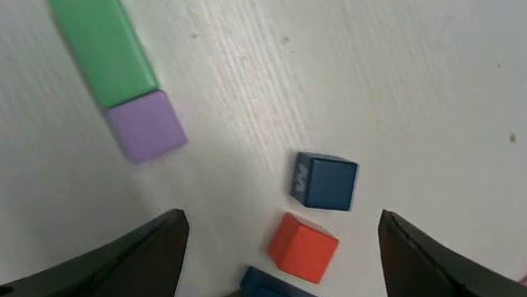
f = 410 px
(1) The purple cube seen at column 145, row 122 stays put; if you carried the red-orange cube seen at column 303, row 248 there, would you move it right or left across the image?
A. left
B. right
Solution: A. left
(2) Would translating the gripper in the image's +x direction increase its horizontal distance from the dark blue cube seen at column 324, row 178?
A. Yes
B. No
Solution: B. No
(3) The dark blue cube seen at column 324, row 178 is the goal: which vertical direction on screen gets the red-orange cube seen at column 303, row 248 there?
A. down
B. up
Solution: B. up
